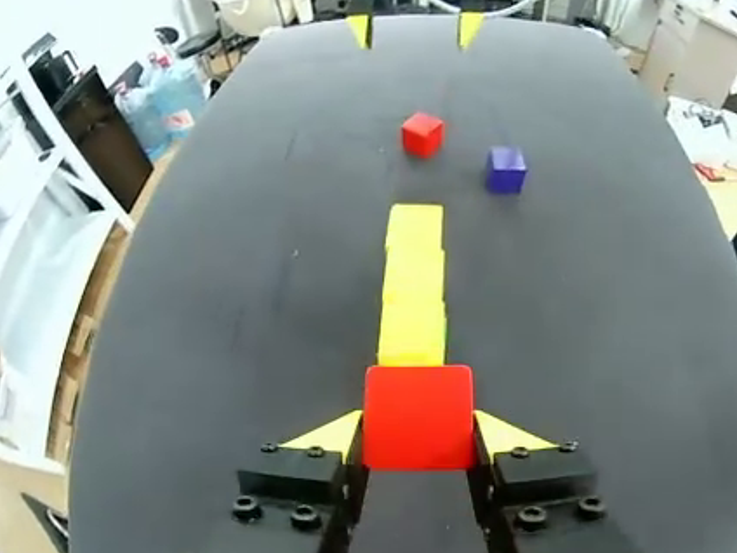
From the camera, how far is the spot at x=127, y=153? Give it in centimeters.

152.7

Please tell me the depth of the spot at x=259, y=108 as seen from the camera. Give it in centimeters.

45.6

How far from the camera would you say the red cube at x=419, y=414 is? Give it in centimeters.

9.7

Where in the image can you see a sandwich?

not found

